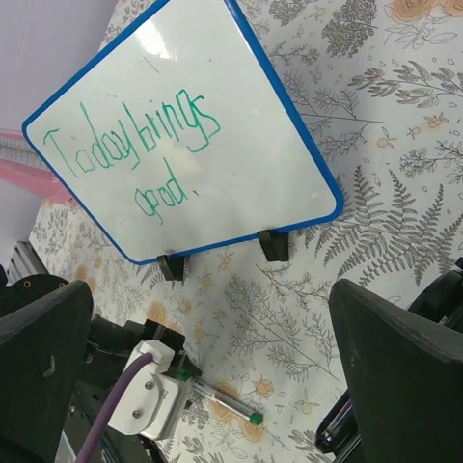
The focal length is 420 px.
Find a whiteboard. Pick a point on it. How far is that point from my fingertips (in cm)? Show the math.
Where the fingertips would meet: pixel (210, 287), depth ≈ 14.9 cm
Whiteboard: pixel (170, 137), depth ≈ 36.9 cm
Ahead = object depth - fingertip depth = 36.9 - 14.9 = 22.0 cm
Right of the fingertips ≈ -3.7 cm
Down from the fingertips ≈ -10.6 cm
Straight-line distance = √(ahead² + right² + down²) = √(22.0² + (-3.7)² + (-10.6)²) = 24.7 cm
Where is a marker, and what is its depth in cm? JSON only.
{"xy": [240, 409], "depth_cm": 40.5}
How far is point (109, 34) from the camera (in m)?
0.777
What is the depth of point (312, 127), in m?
0.408
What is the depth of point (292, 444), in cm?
36.1
